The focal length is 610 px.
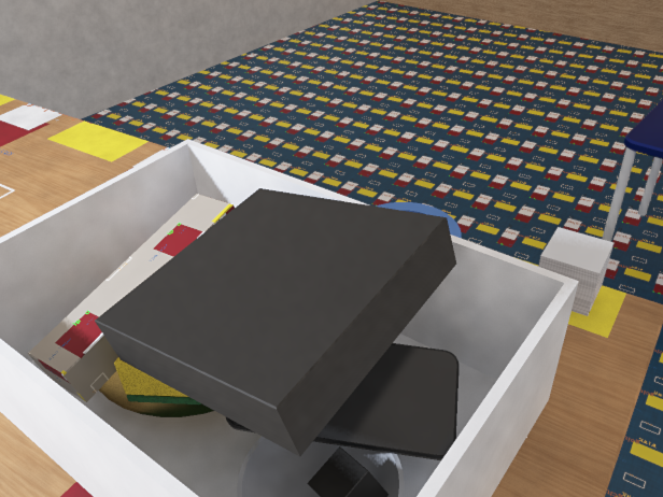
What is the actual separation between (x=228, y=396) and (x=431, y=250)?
0.496 feet

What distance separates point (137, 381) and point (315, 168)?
2.230 m

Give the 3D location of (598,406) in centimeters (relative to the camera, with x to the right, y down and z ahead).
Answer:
(20.4, 12.0, 46.8)

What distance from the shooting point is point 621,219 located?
221.5cm

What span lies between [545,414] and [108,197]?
1.317 feet

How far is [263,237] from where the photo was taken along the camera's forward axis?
436 millimetres

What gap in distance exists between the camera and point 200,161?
1.932 ft

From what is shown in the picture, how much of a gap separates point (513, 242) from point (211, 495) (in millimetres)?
1872

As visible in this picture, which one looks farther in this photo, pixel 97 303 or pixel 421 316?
pixel 421 316

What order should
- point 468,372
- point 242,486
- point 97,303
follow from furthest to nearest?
point 468,372 > point 97,303 > point 242,486

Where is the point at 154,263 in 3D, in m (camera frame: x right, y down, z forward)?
(-0.139, 0.011, 0.482)

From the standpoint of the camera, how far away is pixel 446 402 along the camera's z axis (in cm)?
41.6

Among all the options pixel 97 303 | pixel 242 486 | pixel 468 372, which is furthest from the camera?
pixel 468 372

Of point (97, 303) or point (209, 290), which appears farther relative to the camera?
point (97, 303)

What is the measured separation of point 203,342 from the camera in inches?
14.04

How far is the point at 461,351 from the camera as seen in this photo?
0.498 meters

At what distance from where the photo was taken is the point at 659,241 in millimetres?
2105

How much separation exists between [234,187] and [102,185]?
0.381 ft

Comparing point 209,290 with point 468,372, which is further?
point 468,372

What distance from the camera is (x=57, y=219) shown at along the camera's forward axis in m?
0.502

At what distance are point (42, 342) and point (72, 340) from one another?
24mm

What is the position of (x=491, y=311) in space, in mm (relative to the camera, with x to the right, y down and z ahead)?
(118, 47, 455)

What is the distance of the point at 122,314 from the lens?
0.406 meters
